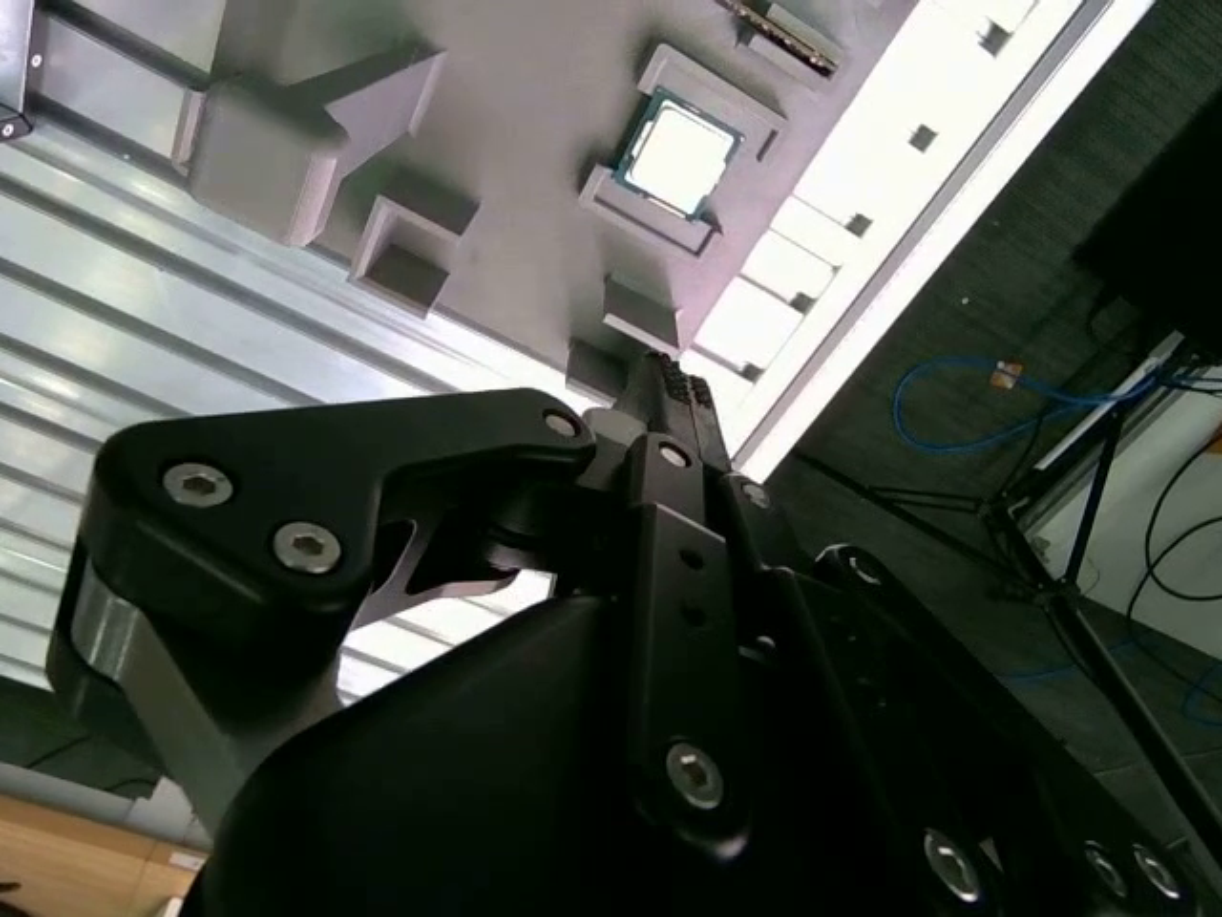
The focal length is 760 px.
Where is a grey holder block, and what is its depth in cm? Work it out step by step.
Location: (652, 323)
Edges: (604, 298), (678, 338)
Span in pixels = sqrt((678 - 604)**2 + (338 - 298)**2) = 84 px
Real span ~ 3.4 cm
Distance from the camera = focal length * real span / span in pixels = 760 * 3.4 / 84 = 30.8 cm
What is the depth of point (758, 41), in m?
0.252
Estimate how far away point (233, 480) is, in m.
0.078
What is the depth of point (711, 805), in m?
0.064
